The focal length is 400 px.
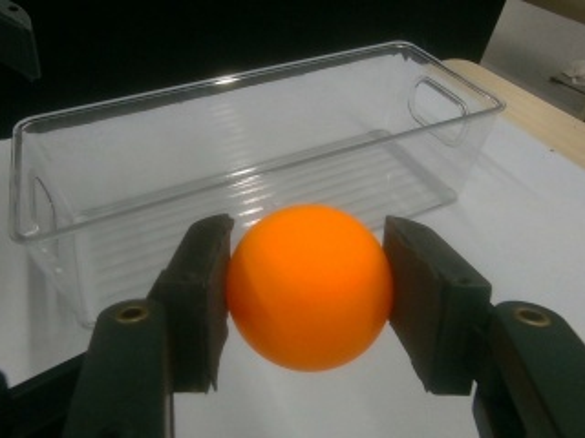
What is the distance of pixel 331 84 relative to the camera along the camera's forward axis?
0.945 feet

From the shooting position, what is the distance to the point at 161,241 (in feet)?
0.608

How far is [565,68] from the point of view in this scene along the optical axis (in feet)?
6.469

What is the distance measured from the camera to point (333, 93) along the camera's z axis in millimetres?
295

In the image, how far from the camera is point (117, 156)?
0.804 ft

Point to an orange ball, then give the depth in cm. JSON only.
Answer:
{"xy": [308, 285], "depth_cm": 7.0}

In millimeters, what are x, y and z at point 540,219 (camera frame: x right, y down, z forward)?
(163, 1, 271)

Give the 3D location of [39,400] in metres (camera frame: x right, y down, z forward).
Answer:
(-0.039, 0.028, 0.059)

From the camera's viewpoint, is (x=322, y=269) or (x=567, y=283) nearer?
(x=322, y=269)

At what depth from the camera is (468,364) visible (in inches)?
2.84

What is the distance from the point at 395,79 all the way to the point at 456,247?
0.451ft

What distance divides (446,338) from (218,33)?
4.080 ft

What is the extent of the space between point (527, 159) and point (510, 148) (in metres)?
0.016

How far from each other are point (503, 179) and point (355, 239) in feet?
0.867

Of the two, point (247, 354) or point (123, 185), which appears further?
point (123, 185)

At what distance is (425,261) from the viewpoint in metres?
0.076

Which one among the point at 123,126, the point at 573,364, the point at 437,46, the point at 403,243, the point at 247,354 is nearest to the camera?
the point at 573,364

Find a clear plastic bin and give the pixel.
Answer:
(249,137)

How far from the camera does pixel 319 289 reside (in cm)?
7.0
